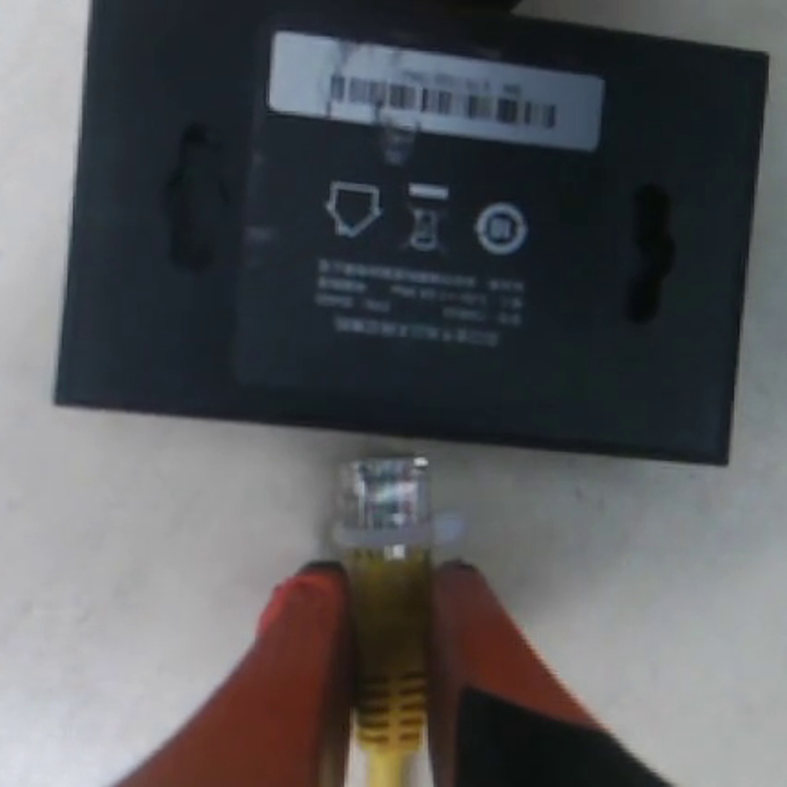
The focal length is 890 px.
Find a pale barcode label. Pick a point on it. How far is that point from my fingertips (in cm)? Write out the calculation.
Where the fingertips would meet: at (393, 628), depth ≈ 12.0 cm
Pale barcode label: at (330, 79), depth ≈ 10.1 cm
Forward = object depth - fingertip depth = 10.1 - 12.0 = -1.9 cm
Right of the fingertips ≈ -0.7 cm
Down from the fingertips ≈ -6.7 cm
Distance = √(forward² + right² + down²) = √((-1.9)² + (-0.7)² + (-6.7)²) = 7.0 cm
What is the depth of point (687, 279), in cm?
10.7
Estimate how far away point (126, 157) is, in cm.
9.9
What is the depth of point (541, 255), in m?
0.105
